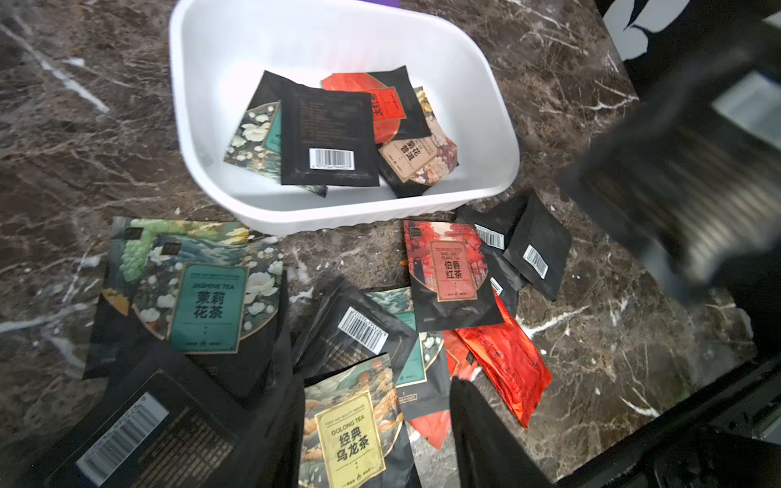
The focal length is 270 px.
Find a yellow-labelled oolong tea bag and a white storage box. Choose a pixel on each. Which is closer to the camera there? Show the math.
Yellow-labelled oolong tea bag: at (350, 436), depth ≈ 17.9 cm
White storage box: at (210, 93), depth ≈ 20.3 cm
Depths: 17.9 < 20.3
Answer: yellow-labelled oolong tea bag
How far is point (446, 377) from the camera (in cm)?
21.4
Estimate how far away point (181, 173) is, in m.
0.20
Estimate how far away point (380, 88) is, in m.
0.26
